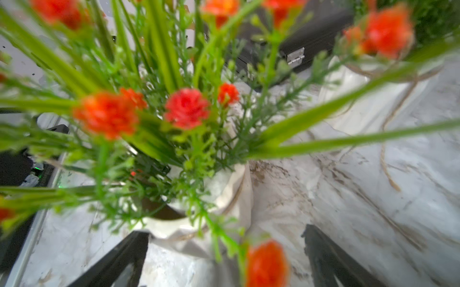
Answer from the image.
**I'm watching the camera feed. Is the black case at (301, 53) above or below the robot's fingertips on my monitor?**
Above

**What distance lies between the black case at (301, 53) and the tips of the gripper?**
Approximately 255 mm

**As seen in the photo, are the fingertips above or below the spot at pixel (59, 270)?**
Above

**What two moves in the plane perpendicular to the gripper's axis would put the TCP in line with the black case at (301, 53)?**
Right 109 mm / up 92 mm

